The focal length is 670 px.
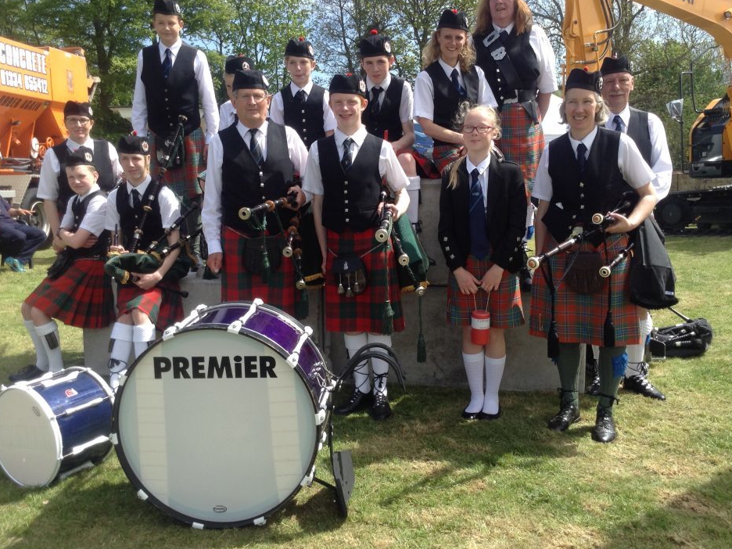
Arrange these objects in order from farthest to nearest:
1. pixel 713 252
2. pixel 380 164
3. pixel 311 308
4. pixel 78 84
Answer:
pixel 78 84
pixel 713 252
pixel 311 308
pixel 380 164

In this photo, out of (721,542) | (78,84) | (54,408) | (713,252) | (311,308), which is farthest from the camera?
(78,84)

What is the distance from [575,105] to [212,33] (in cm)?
2707

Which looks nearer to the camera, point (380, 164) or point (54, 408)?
point (54, 408)

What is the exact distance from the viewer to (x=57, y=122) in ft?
39.5

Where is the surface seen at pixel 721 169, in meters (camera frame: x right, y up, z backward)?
(5.85, 1.73, -10.98)

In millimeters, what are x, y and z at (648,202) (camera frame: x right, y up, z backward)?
(1330, 340, -3146)

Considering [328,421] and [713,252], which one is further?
[713,252]

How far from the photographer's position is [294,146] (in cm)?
377

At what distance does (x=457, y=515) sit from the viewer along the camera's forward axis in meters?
2.71

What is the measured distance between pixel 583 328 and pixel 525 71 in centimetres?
164

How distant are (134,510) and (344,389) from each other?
5.53 feet

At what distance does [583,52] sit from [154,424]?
23.2 ft

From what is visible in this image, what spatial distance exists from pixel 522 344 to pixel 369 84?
6.16 feet

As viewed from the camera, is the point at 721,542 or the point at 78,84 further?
the point at 78,84

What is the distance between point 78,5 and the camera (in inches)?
888

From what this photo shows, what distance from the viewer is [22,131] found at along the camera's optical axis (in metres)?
11.5

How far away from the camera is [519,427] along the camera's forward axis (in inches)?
140

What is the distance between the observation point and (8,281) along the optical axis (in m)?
7.84

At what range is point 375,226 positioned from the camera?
358 centimetres

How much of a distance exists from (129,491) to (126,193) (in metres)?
1.77

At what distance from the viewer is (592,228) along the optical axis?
126 inches

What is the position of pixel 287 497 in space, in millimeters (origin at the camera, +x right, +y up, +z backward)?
(-301, -855, -2602)
